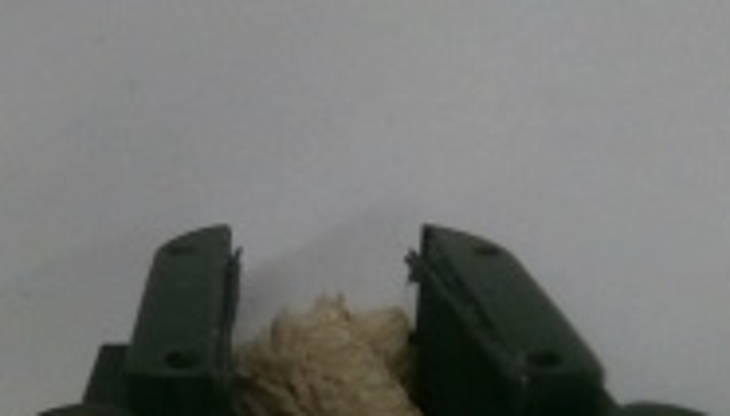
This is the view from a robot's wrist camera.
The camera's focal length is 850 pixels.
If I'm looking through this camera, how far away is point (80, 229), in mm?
117

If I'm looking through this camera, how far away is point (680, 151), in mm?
135

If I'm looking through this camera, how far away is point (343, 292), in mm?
118

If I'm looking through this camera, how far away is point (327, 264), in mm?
120

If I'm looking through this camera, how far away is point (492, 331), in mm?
80

